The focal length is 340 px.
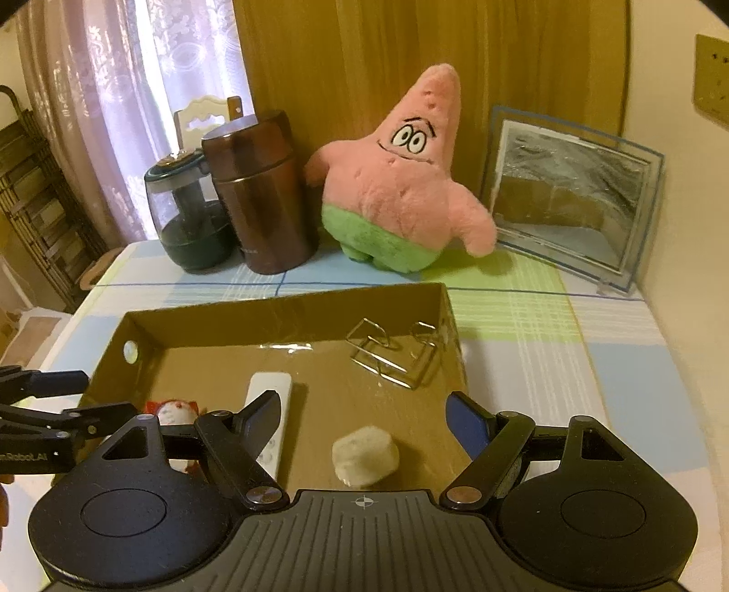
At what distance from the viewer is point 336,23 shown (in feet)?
0.948

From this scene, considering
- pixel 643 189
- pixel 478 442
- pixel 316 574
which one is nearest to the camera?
pixel 316 574

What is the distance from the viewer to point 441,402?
0.272m

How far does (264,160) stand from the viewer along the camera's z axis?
1.107 ft

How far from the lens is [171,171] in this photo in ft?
1.153

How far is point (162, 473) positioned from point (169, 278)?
1.562 feet

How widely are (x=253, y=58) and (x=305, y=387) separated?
39.8 cm

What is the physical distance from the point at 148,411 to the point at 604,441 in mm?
305

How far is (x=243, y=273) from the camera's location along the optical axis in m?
0.440

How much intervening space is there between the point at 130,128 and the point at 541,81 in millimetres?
1611

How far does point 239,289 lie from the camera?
0.418 metres

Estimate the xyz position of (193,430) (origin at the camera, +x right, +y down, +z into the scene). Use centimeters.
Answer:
(-4.8, 3.3, 8.5)

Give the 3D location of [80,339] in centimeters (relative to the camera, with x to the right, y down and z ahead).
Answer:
(-41.9, 3.6, 37.9)

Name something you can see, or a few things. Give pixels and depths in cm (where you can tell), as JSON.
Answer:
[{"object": "pink Patrick plush", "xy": [401, 178], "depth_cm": 31.5}, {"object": "white remote", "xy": [272, 381], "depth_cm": 28.2}, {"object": "brown thermos", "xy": [262, 191], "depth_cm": 35.7}, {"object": "glass teapot", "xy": [189, 219]}, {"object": "shallow cardboard box", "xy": [292, 303], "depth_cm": 29.9}, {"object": "wire stand", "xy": [397, 353]}]

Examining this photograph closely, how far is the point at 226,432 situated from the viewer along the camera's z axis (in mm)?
81

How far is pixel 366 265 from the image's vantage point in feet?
1.363

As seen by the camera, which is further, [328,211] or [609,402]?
[328,211]

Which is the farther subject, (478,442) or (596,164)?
(596,164)
